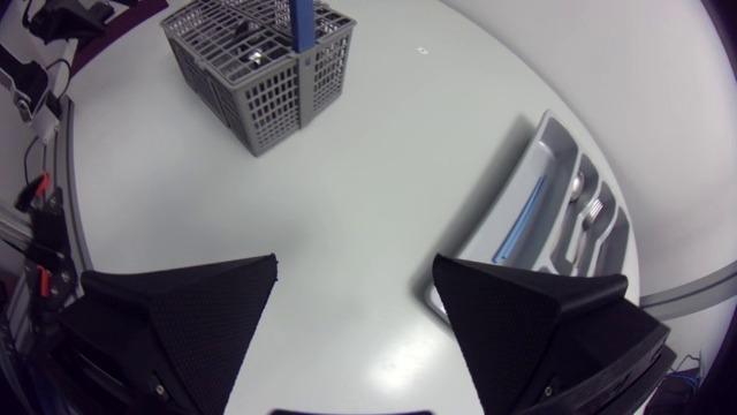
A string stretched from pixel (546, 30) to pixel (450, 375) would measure 66.9 cm.
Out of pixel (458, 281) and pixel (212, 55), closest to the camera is pixel (458, 281).
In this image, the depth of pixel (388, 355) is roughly 22.2 cm.
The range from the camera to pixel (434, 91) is 36.8 cm.
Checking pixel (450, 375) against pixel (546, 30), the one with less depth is pixel (450, 375).
